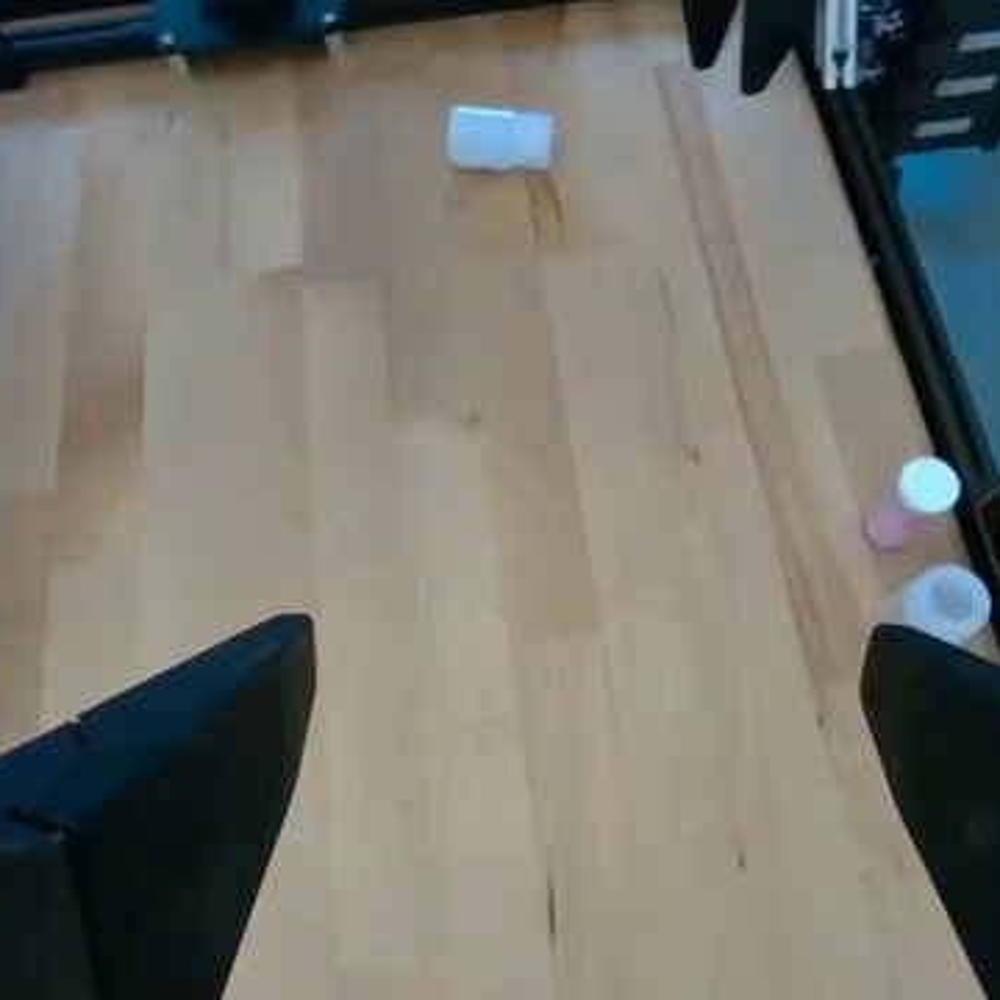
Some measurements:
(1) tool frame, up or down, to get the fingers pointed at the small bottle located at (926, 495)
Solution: Down
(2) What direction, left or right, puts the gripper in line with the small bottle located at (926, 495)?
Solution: Right
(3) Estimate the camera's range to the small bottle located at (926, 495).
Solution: ~40.0 cm
